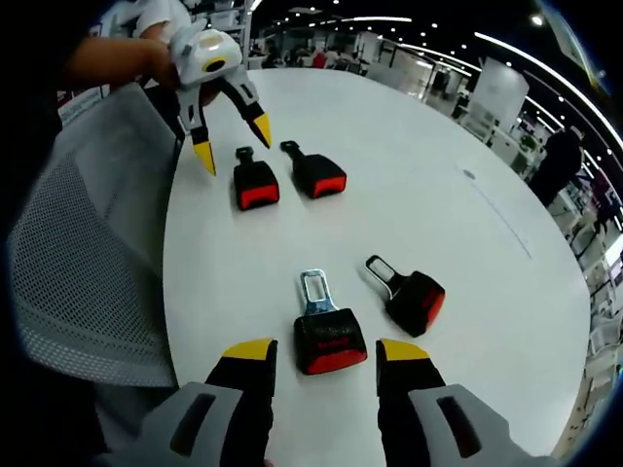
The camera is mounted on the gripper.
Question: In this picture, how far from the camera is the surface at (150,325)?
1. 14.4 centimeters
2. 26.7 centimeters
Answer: 1. 14.4 centimeters

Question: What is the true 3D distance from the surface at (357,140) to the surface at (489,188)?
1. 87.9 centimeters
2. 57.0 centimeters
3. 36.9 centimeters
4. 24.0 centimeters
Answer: 3. 36.9 centimeters

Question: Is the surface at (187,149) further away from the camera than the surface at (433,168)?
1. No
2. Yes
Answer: 1. No

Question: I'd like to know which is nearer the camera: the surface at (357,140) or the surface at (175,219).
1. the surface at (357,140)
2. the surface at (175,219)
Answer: 2. the surface at (175,219)

